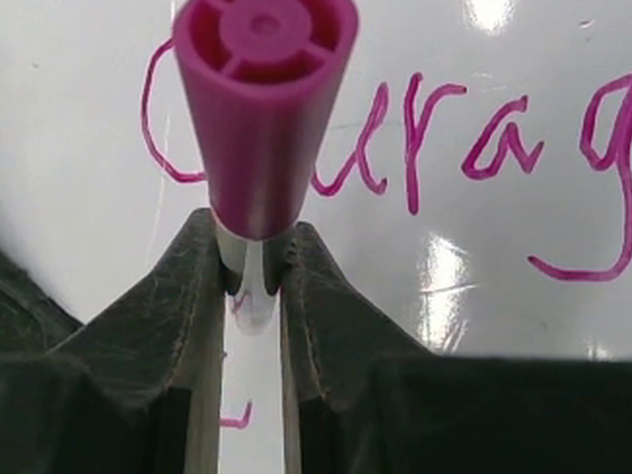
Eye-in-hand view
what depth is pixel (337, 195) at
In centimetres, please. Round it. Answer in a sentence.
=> Looking through the camera, pixel (337, 195) is about 21 centimetres away.
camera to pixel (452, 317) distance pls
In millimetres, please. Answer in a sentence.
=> The range from the camera to pixel (452, 317) is 204 millimetres.
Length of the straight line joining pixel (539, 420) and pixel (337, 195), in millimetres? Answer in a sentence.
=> A string stretched from pixel (539, 420) to pixel (337, 195) would measure 174 millimetres.
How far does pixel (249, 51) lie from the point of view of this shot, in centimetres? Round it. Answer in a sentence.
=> From the lens, pixel (249, 51) is about 6 centimetres away.
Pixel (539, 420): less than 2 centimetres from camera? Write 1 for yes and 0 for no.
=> 0
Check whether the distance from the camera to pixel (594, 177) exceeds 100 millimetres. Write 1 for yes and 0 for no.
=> 1
